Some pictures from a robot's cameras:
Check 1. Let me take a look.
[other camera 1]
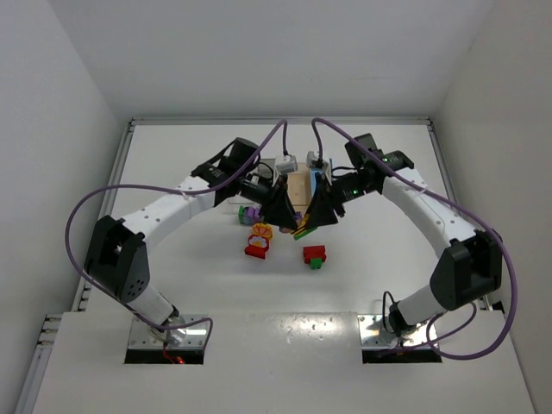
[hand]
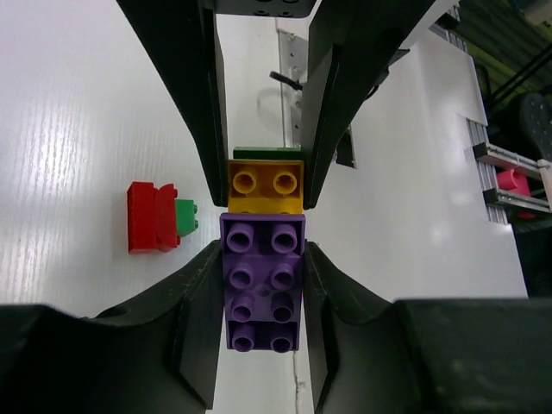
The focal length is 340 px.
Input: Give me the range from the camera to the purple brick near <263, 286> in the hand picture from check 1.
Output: 13.5 centimetres.
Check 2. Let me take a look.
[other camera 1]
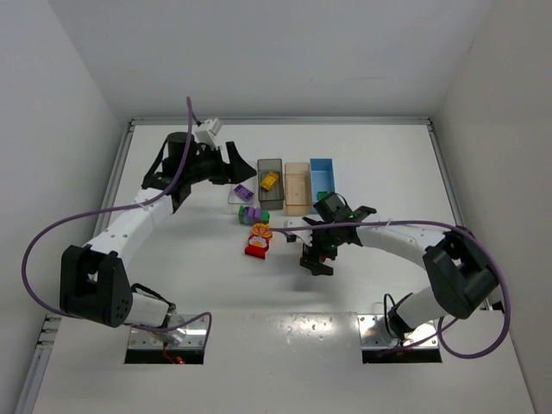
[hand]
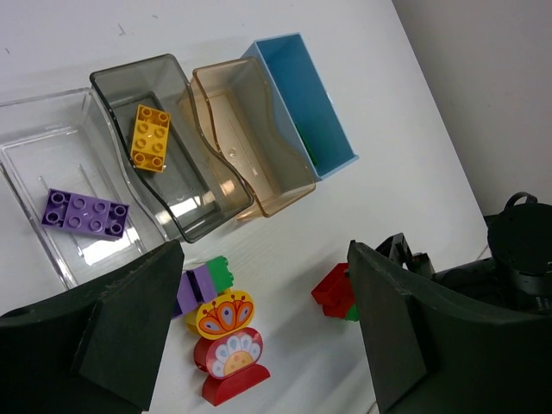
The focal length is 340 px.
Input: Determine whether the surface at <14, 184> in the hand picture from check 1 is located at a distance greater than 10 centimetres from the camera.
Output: Yes.
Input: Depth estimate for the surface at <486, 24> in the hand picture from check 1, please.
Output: 316.0 centimetres.
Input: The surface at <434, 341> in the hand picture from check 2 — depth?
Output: 6.9 centimetres.
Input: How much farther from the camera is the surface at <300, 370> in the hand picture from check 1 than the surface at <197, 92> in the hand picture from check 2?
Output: 6.2 centimetres.
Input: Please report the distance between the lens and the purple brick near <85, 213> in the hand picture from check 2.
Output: 28.5 centimetres.
